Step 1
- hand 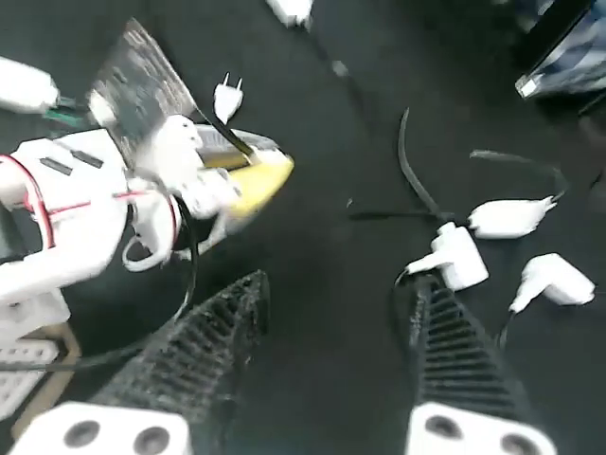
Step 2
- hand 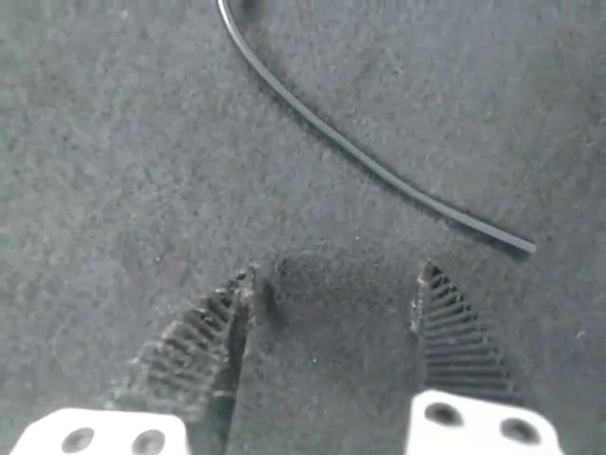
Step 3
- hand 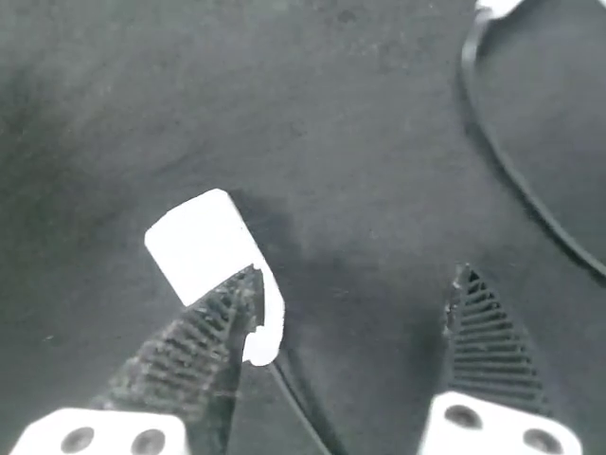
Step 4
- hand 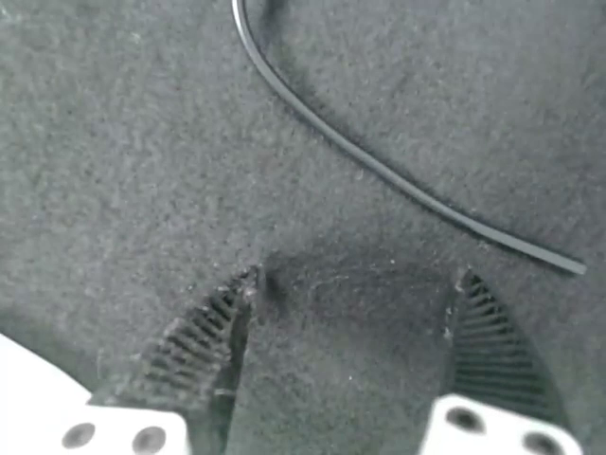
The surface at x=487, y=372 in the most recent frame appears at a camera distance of 8.9 cm.
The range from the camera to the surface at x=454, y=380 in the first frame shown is 8.8 cm.
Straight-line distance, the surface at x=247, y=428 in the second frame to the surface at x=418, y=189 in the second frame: 9.2 cm.
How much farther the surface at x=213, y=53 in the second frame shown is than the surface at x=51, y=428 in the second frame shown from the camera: 5.3 cm.
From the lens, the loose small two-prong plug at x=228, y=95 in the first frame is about 40.4 cm away.
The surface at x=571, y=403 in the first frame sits 38.3 cm from the camera.
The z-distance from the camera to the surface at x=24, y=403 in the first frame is 29.7 cm.
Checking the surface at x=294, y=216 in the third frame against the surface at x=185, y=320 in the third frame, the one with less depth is the surface at x=185, y=320 in the third frame.
